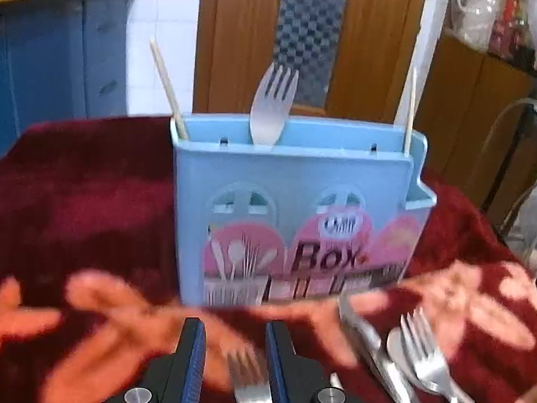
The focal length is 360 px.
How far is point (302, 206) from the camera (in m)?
0.20
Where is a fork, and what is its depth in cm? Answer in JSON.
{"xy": [254, 395], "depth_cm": 17.8}
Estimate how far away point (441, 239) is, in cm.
33.6
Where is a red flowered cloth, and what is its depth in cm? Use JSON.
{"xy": [86, 212], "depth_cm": 29.4}
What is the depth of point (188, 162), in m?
0.18
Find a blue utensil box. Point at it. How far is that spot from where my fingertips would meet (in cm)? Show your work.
Where the fingertips would meet: at (238, 330), depth ≈ 13.1 cm
Blue utensil box: at (297, 212), depth ≈ 20.5 cm
Ahead = object depth − fingertip depth = 20.5 − 13.1 = 7.4 cm
Right of the fingertips ≈ 3.4 cm
Down from the fingertips ≈ -5.0 cm
Total distance = √(ahead² + right² + down²) = √(7.4² + 3.4² + (-5.0)²) = 9.6 cm
